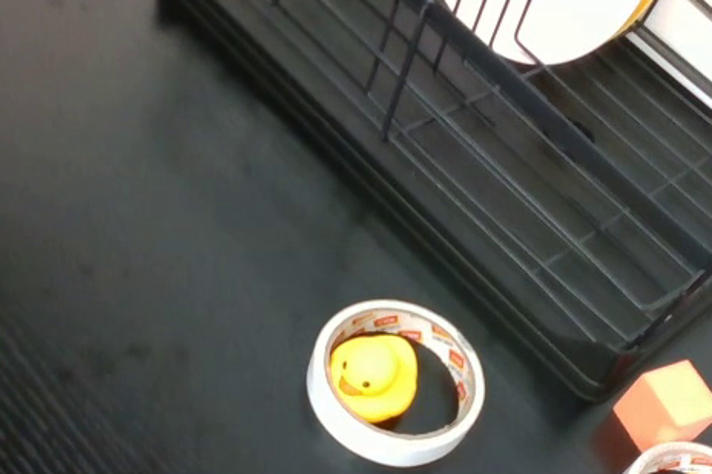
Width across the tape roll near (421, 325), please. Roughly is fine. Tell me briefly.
Approximately 9cm.

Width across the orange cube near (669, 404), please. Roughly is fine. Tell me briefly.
Approximately 5cm.

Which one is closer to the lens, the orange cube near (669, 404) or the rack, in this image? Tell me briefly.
The orange cube.

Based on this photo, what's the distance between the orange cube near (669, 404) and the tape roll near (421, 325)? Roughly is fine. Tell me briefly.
Best guess: 14cm.

